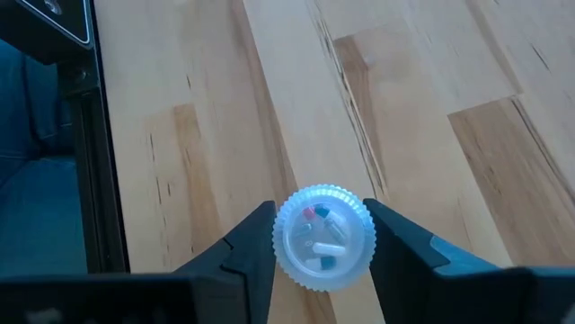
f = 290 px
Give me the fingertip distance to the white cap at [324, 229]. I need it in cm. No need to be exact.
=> 2 cm
